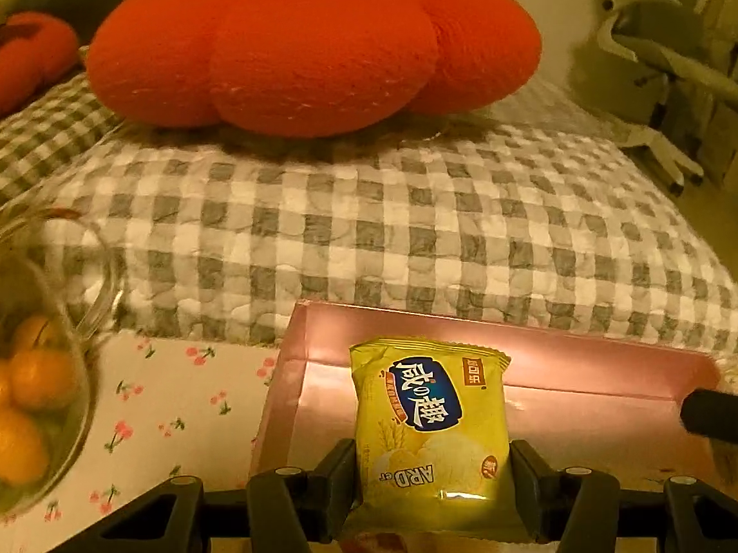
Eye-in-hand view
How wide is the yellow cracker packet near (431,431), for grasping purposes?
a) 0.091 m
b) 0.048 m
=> b
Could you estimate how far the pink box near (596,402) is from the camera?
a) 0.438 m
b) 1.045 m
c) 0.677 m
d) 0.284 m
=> d
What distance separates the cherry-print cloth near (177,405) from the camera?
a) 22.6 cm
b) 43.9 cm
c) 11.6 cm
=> a
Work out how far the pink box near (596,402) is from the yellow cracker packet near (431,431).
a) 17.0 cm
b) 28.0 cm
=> a
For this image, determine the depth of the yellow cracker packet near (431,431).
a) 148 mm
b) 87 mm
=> a
